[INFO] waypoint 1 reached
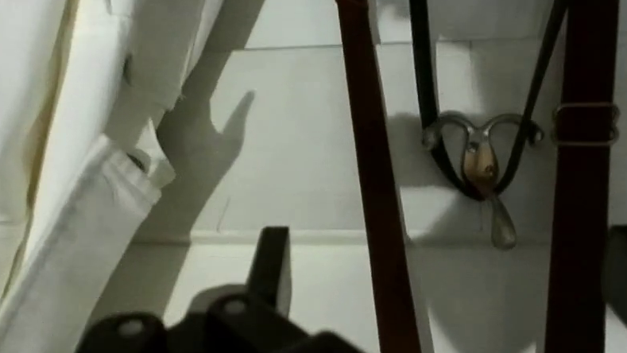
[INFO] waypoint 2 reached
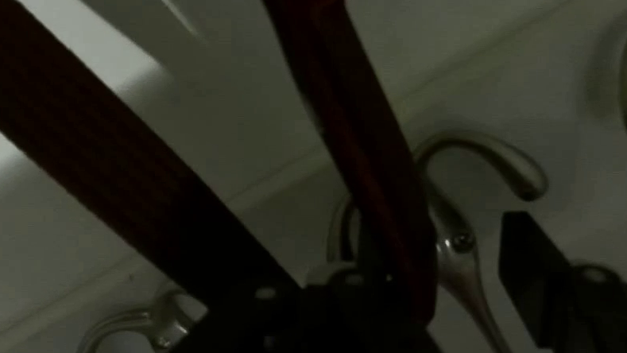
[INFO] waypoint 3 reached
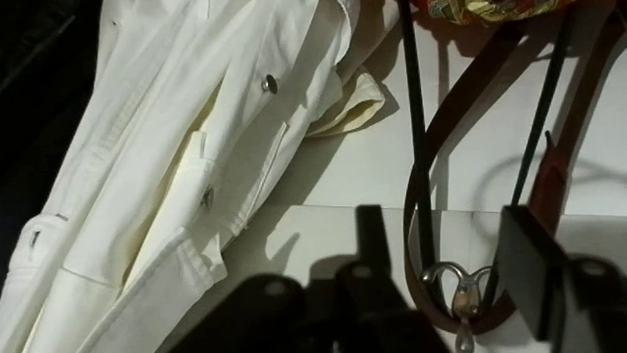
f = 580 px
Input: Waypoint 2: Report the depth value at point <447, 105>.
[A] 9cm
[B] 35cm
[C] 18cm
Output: [C] 18cm
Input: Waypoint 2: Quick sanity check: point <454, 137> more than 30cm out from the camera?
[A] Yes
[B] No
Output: [B] No
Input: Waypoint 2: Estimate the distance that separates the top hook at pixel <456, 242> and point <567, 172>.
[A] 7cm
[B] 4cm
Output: [B] 4cm
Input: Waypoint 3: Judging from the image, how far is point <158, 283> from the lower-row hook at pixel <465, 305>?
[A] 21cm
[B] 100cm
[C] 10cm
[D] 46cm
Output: [A] 21cm
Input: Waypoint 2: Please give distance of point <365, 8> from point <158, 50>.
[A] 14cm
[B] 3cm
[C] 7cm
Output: [C] 7cm
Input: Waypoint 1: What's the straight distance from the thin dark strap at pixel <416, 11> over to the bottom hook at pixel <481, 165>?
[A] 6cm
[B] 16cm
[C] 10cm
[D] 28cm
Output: [C] 10cm
